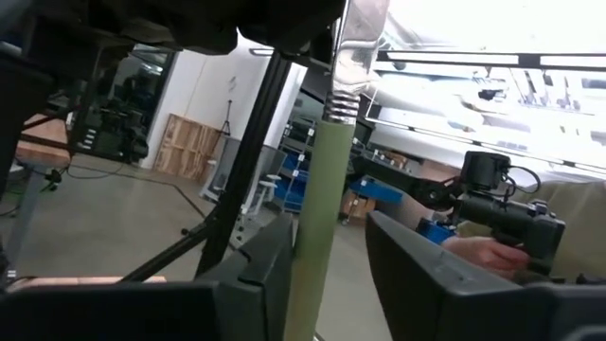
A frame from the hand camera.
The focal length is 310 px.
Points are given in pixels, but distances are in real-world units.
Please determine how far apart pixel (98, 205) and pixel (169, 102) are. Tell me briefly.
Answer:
Looks like 2.3 m.
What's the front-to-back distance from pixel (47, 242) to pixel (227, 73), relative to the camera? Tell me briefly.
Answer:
2.9 m farther.
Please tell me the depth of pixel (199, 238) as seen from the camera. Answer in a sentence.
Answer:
The camera is 0.6 m from pixel (199, 238).
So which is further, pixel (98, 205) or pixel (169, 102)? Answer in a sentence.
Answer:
I think pixel (169, 102).
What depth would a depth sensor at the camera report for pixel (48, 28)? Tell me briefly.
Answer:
About 0.2 m from the camera.
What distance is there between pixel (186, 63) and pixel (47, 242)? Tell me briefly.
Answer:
Roughly 3.4 m.
